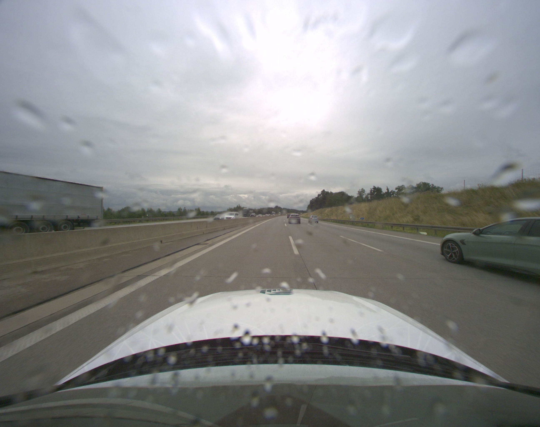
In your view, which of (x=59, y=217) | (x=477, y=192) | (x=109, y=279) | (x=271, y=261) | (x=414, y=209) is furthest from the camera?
(x=414, y=209)

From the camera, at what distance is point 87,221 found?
16.6 m

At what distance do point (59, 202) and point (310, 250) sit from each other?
1816cm

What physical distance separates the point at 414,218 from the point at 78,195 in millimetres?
32472

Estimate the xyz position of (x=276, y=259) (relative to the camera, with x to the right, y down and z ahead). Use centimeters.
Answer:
(10, 156, 678)

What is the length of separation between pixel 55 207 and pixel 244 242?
565 inches

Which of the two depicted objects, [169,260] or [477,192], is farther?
[477,192]

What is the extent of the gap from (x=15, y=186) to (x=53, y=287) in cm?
1378

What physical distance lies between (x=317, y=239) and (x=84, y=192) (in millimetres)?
18716

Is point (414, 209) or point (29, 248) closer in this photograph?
point (29, 248)

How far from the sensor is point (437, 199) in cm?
2390

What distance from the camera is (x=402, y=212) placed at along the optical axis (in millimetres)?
27881

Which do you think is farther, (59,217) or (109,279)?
(59,217)

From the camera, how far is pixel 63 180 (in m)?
14.8

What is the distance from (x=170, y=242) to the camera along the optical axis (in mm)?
10621

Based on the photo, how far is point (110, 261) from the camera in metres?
6.34

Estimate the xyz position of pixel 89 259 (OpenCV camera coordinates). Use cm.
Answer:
(-585, 146, 641)

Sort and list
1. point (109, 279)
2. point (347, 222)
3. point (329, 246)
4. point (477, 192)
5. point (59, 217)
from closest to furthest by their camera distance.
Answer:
point (109, 279) < point (329, 246) < point (59, 217) < point (477, 192) < point (347, 222)

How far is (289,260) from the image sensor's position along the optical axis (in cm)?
653

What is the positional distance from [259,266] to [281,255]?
1.58 metres

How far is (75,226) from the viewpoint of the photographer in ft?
51.2

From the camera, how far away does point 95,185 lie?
1732cm

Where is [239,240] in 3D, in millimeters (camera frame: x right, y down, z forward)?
(-1934, 1575, 11453)
